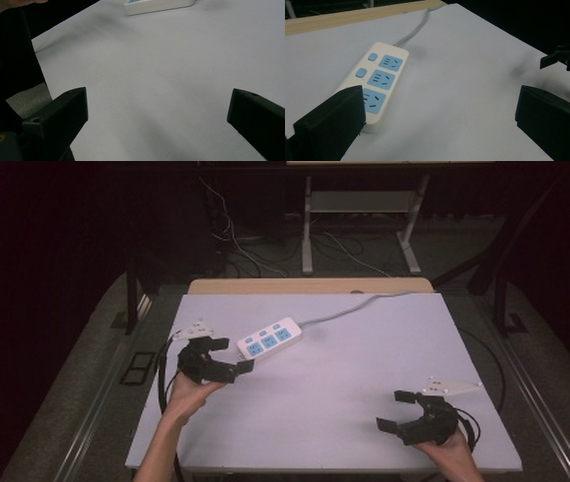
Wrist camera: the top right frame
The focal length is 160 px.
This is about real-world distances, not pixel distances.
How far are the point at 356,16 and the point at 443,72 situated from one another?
0.303 metres

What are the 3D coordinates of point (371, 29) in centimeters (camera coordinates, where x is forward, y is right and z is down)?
(37.1, -13.5, -12.4)

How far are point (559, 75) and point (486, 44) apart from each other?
220mm

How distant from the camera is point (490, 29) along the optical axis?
1.779ft

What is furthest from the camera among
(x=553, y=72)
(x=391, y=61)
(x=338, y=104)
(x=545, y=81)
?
(x=553, y=72)

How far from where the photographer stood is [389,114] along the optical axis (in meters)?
0.238

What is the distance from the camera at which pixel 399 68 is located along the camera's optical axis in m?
0.263

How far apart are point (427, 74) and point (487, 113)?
136 mm

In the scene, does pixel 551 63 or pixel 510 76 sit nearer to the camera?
pixel 551 63

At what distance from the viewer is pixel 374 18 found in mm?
450

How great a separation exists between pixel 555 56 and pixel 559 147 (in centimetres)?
34.9

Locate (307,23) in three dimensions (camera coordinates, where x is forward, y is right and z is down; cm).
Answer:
(36.4, -28.5, -13.6)

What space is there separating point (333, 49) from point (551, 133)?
34.1 cm

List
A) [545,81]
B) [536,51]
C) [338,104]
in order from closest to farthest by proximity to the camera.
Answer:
[338,104], [545,81], [536,51]

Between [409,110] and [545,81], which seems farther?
[545,81]

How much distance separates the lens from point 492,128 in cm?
26.6

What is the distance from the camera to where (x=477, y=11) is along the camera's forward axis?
71.0cm

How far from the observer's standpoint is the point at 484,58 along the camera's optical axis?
0.407m

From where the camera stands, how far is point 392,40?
0.363 meters

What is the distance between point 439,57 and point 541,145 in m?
0.305

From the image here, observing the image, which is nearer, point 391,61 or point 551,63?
point 391,61

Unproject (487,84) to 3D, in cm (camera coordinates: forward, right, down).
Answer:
(34.3, 13.1, 0.8)

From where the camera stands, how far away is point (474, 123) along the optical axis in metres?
0.266
